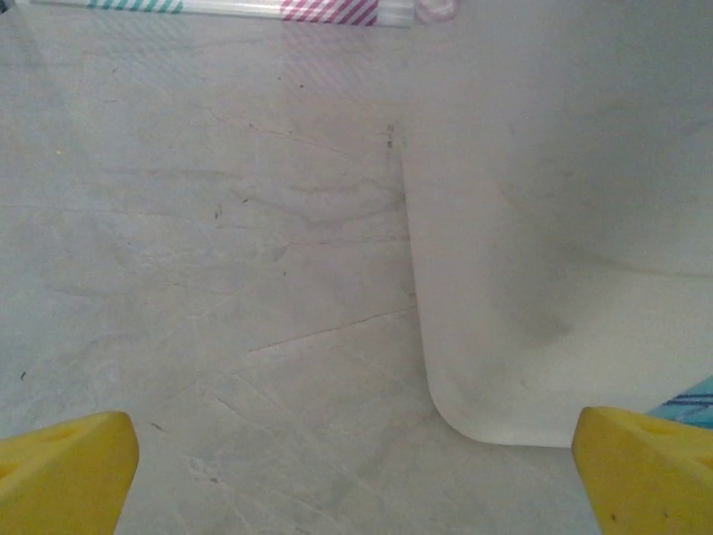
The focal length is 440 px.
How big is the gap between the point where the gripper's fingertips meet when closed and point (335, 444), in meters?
0.058

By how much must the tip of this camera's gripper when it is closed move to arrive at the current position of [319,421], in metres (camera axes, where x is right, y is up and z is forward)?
(-0.011, -0.018, 0.058)

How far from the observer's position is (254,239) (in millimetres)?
207

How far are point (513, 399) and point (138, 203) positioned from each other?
194mm

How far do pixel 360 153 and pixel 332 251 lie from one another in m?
0.082

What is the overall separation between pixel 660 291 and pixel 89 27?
43.7 centimetres

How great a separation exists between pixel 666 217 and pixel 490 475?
112 mm

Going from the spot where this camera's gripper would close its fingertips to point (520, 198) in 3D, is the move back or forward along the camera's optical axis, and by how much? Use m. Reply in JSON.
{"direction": "back", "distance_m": 0.018}

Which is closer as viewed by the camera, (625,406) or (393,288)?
(625,406)

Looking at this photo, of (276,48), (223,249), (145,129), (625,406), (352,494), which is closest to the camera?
(625,406)

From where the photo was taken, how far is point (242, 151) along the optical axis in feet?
0.832

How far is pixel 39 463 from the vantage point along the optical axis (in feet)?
0.225

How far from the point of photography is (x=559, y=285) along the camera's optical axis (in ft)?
0.251

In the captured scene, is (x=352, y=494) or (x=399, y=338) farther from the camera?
(x=399, y=338)

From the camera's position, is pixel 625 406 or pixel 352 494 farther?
pixel 352 494

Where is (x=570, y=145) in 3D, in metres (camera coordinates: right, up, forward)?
(0.031, 0.017, 0.061)

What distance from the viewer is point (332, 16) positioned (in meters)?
0.393

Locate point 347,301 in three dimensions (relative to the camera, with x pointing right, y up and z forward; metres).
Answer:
(-0.001, -0.014, 0.186)

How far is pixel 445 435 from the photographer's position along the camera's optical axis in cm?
15.0

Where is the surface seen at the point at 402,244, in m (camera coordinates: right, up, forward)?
(0.025, 0.012, 0.210)

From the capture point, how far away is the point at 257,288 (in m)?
0.188

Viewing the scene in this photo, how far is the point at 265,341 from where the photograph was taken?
170 millimetres

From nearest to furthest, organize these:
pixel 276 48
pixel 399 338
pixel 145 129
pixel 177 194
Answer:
pixel 399 338 < pixel 177 194 < pixel 145 129 < pixel 276 48

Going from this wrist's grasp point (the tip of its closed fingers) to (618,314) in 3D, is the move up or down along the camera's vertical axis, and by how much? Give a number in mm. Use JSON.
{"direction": "up", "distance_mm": 27}

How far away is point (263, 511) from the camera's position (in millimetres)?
131

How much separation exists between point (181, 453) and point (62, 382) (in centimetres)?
5.3

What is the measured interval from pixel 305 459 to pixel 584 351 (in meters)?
0.093
